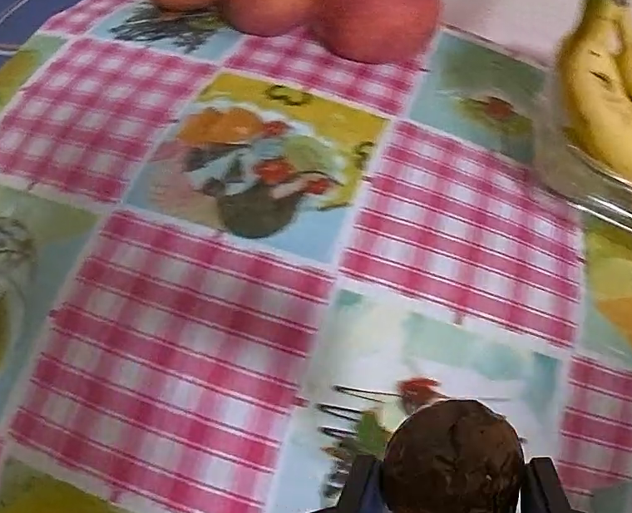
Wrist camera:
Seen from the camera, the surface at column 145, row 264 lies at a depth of 0.24 meters.
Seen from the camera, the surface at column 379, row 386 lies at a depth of 0.22 meters.
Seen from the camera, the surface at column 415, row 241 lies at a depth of 0.25 meters.
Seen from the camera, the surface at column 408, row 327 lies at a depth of 0.23 meters.
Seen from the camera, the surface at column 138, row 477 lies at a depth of 0.19 meters.
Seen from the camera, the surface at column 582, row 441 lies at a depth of 0.21 meters.
